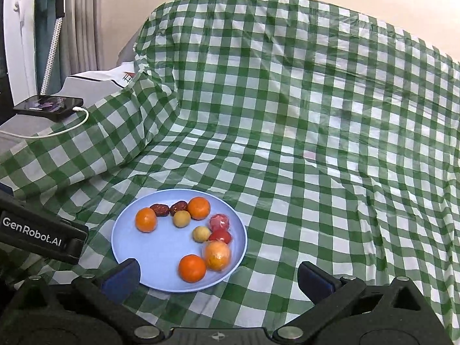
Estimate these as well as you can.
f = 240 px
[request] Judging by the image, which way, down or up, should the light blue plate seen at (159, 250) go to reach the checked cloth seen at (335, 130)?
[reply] up
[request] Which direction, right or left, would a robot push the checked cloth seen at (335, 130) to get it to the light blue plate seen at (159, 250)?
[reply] left
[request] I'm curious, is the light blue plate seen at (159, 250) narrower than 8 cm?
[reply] no
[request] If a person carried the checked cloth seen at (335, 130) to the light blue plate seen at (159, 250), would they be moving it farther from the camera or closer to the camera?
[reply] closer
